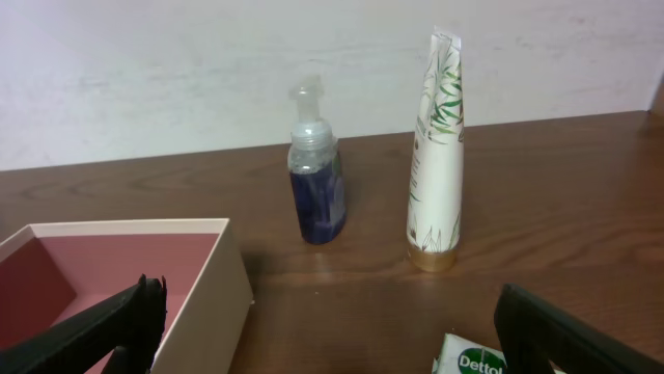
Measured at the fingertips, my distance to the bottle @ column 314, row 161 is 239 millimeters.
To line up with the white lotion tube, the gripper must shift right.
In the tool frame, the small green-and-white Dettol packet is offset from the fingertips by 89 millimeters right, 120 millimeters down and 79 millimeters forward.
The axial distance from the jaws to the white lotion tube is 176 millimeters.
